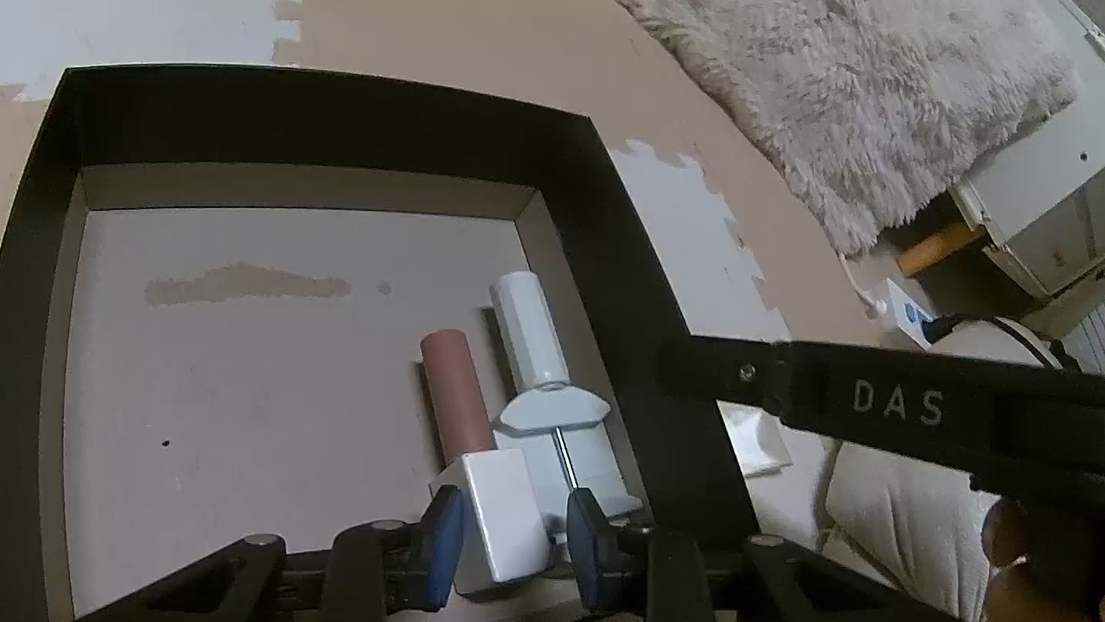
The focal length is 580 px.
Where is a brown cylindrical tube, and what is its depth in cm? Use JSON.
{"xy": [461, 418], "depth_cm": 18.3}
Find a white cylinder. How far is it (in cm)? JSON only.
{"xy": [534, 351], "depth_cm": 20.6}
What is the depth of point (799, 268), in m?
0.393
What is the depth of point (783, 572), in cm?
8.2
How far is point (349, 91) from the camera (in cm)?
17.6
